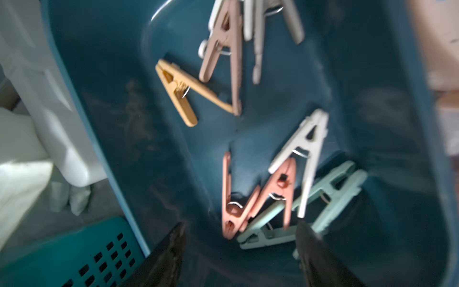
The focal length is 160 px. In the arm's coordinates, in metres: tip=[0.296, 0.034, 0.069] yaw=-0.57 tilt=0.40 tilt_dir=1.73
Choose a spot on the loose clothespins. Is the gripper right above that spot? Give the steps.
Loose clothespins: at (250, 206)
Going straight down, the gripper lands at: (252, 192)
Error right in the image ≈ -0.002 m
Error up in the image ≈ -0.011 m
Image right, in the arm's axes = (cos(yaw), sin(yaw)) = (cos(-0.57), sin(-0.57)) = (0.842, -0.540)
Image up, in the arm's axes = (-sin(yaw), cos(yaw)) = (0.540, 0.842)
Move = error right · image right + error up · image up = -0.002 · (0.842, -0.540) + (-0.011) · (0.540, 0.842) = (-0.008, -0.008) m
New position = tip + move = (0.296, 0.034) + (-0.008, -0.008) = (0.288, 0.026) m
Distance to move = √((-0.008)² + (-0.008)²) = 0.011 m
Lined up (within 0.02 m)? 0.011 < 0.02, so yes
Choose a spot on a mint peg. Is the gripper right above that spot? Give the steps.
Mint peg: at (345, 181)
Going straight down, the gripper lands at: (252, 192)
Error right in the image ≈ 0.068 m
Error up in the image ≈ 0.018 m
Image right, in the arm's axes = (cos(yaw), sin(yaw)) = (cos(-0.57), sin(-0.57)) = (0.842, -0.540)
Image up, in the arm's axes = (-sin(yaw), cos(yaw)) = (0.540, 0.842)
Move = error right · image right + error up · image up = 0.068 · (0.842, -0.540) + 0.018 · (0.540, 0.842) = (0.067, -0.022) m
New position = tip + move = (0.296, 0.034) + (0.067, -0.022) = (0.363, 0.012) m
Distance to move = √(0.067² + (-0.022)²) = 0.071 m
Lined up (within 0.02 m)? 0.071 ≥ 0.02, so no
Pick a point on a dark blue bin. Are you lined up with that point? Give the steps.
Dark blue bin: at (111, 149)
Going straight down, the gripper lands at: (252, 192)
Error right in the image ≈ -0.086 m
Error up in the image ≈ 0.042 m
Image right, in the arm's axes = (cos(yaw), sin(yaw)) = (cos(-0.57), sin(-0.57)) = (0.842, -0.540)
Image up, in the arm's axes = (-sin(yaw), cos(yaw)) = (0.540, 0.842)
Move = error right · image right + error up · image up = -0.086 · (0.842, -0.540) + 0.042 · (0.540, 0.842) = (-0.050, 0.082) m
New position = tip + move = (0.296, 0.034) + (-0.050, 0.082) = (0.246, 0.116) m
Distance to move = √((-0.050)² + 0.082²) = 0.096 m
Lined up (within 0.02 m)? 0.096 ≥ 0.02, so no
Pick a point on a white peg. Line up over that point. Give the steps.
White peg: at (307, 149)
Going straight down, the gripper lands at: (252, 192)
Error right in the image ≈ 0.040 m
Error up in the image ≈ 0.041 m
Image right, in the arm's axes = (cos(yaw), sin(yaw)) = (cos(-0.57), sin(-0.57)) = (0.842, -0.540)
Image up, in the arm's axes = (-sin(yaw), cos(yaw)) = (0.540, 0.842)
Move = error right · image right + error up · image up = 0.040 · (0.842, -0.540) + 0.041 · (0.540, 0.842) = (0.056, 0.013) m
New position = tip + move = (0.296, 0.034) + (0.056, 0.013) = (0.352, 0.047) m
Distance to move = √(0.056² + 0.013²) = 0.057 m
Lined up already (within 0.02 m)? 0.057 ≥ 0.02, so no
